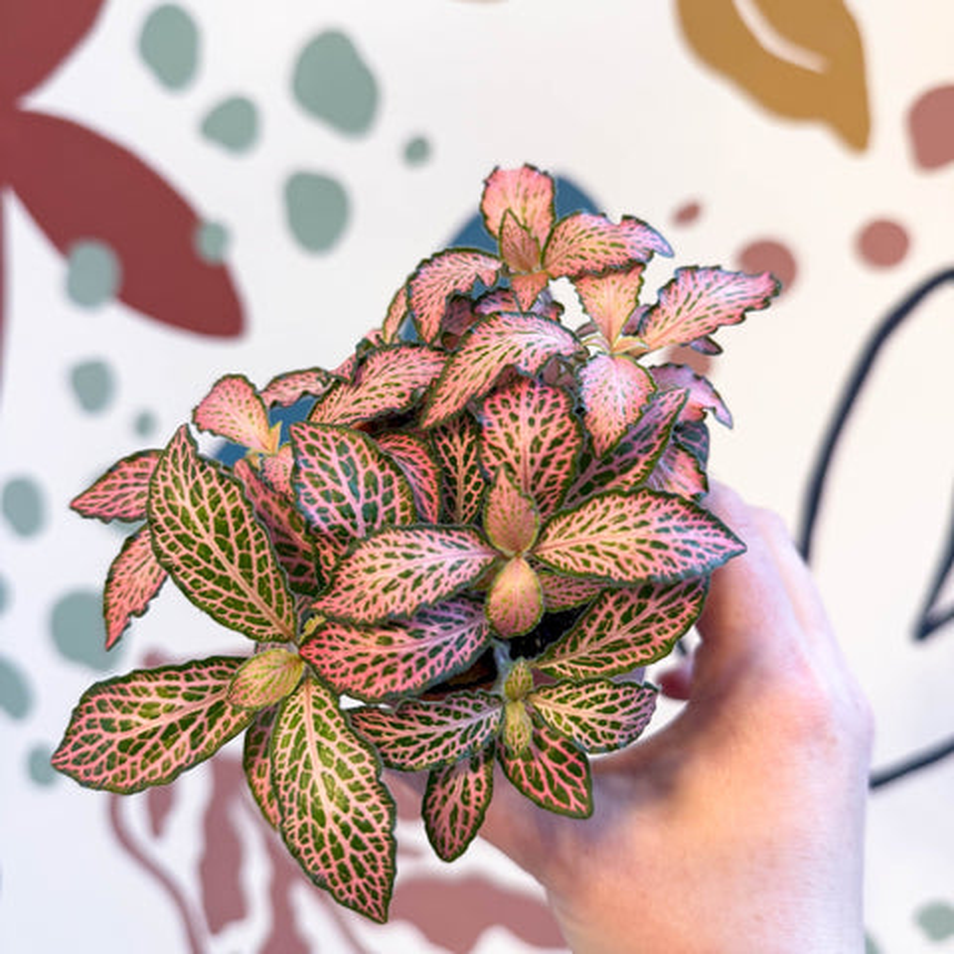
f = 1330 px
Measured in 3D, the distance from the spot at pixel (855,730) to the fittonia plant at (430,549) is 138 millimeters.
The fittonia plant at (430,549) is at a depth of 260 millimeters.
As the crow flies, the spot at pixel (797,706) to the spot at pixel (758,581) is 33 millimeters.
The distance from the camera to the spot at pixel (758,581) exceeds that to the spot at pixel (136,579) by 46 millimeters.
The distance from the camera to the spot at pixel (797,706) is 325 millimeters.
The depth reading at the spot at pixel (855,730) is 335 millimeters.
